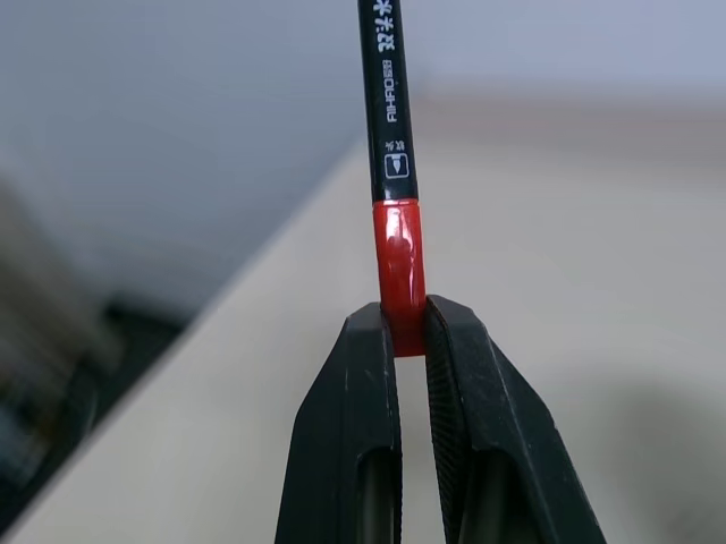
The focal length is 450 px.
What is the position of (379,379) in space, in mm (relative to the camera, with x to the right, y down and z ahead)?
(2, 17, 70)

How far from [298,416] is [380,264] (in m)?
0.044

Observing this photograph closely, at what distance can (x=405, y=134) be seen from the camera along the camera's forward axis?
0.103 meters

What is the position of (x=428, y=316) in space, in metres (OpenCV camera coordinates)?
(0.014, 0.009, 0.095)

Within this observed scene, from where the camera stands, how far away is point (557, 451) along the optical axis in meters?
0.060

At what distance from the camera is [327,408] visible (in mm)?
67

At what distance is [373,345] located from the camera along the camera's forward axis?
0.263 ft

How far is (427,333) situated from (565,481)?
42 millimetres

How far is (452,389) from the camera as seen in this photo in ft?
0.223

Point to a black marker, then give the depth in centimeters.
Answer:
(387,101), 10.2 centimeters

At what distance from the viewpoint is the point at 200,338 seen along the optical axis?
0.294 metres

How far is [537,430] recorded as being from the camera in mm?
63

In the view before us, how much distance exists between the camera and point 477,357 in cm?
7.2

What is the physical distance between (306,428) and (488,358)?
0.031 metres

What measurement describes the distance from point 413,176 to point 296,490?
7.1cm
